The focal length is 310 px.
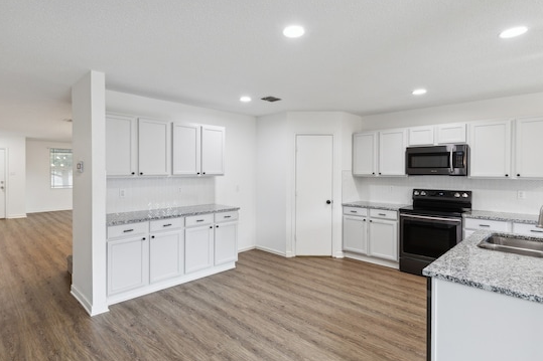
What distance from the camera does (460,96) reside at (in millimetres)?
4128

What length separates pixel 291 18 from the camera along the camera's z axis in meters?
1.99

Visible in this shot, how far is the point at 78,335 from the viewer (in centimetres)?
272

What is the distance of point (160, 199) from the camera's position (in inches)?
168

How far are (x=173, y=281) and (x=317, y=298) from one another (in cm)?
178

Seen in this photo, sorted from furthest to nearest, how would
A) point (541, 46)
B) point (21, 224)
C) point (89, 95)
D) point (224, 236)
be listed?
point (21, 224) > point (224, 236) > point (89, 95) > point (541, 46)

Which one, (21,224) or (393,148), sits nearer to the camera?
(393,148)

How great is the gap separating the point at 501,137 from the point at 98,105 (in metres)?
4.82

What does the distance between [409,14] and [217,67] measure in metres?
1.73

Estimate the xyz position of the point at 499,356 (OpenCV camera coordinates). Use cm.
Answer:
(115, 89, 163)

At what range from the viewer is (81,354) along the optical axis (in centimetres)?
246

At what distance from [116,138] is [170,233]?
131 centimetres

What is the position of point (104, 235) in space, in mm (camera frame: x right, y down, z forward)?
(-1715, 564, 3107)

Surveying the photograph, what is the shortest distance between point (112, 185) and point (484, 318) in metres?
3.84

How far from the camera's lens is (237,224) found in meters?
4.62

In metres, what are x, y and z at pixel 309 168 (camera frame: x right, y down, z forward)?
(0.64, -0.21, 5.22)

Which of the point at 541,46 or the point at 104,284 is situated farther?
the point at 104,284

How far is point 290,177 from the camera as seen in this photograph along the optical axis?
5.23m

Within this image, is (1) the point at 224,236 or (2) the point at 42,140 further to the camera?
(2) the point at 42,140

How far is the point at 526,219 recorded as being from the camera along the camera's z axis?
12.2 feet

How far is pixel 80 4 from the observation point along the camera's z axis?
1789mm

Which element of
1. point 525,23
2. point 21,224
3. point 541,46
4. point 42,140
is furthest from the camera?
point 42,140

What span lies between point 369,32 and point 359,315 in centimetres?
262
